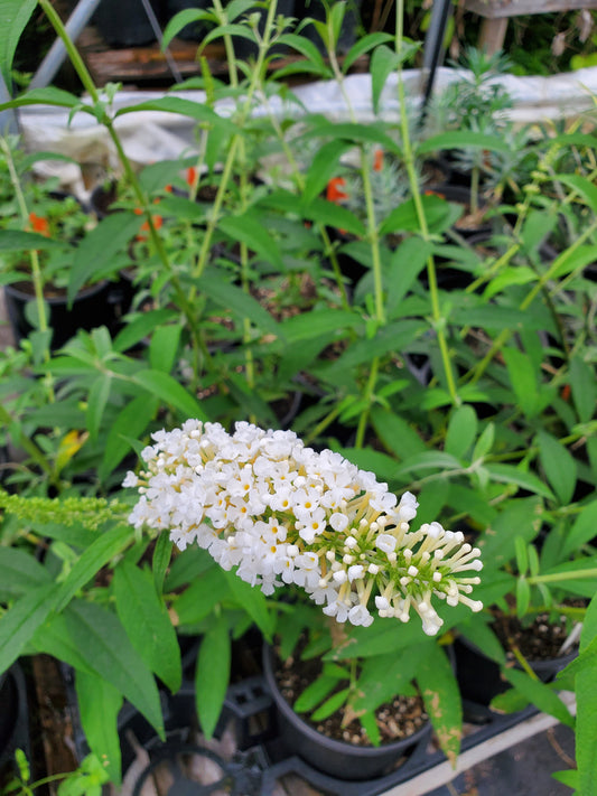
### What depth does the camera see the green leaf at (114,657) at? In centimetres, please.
~43.6 centimetres

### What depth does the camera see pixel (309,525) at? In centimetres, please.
~33.1 centimetres

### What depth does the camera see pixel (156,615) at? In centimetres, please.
~40.9 centimetres

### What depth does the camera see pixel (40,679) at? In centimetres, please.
~62.3 centimetres

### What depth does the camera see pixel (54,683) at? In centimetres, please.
~62.4 centimetres

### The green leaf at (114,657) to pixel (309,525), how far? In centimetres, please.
~17.2 centimetres

